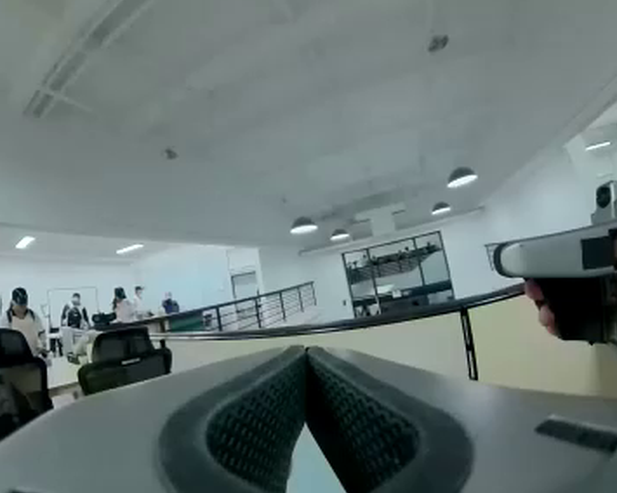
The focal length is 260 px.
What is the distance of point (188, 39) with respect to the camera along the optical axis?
1944mm

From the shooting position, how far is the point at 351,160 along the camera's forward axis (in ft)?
16.03

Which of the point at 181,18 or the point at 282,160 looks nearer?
the point at 181,18

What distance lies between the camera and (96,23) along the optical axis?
120.9 centimetres

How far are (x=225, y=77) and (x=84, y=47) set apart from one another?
4.990ft

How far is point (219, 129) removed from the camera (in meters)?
3.45

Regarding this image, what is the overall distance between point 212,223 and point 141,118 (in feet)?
7.41

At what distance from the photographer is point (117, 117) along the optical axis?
264.0cm

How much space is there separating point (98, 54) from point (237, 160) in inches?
112.62

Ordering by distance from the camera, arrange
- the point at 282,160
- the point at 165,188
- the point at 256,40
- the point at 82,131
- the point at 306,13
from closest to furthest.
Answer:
the point at 306,13 < the point at 256,40 < the point at 82,131 < the point at 165,188 < the point at 282,160

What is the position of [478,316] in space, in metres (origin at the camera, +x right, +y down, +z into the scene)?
(0.755, 0.326, 1.049)

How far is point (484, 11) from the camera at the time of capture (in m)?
1.91

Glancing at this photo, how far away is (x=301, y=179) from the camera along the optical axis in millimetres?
5339

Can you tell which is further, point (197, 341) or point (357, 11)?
point (357, 11)

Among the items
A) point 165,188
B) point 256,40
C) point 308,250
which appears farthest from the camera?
point 308,250

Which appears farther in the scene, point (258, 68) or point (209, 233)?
point (209, 233)

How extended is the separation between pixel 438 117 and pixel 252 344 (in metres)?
4.41

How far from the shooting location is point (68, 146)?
2.28m

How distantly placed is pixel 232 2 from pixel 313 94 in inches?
63.13

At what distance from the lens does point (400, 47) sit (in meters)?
2.48

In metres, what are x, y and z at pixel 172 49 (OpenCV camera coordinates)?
(-1.359, -1.950, 2.002)

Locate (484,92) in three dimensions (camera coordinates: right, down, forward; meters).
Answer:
(2.784, -2.346, 3.253)

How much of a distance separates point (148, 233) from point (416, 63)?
431.4 cm
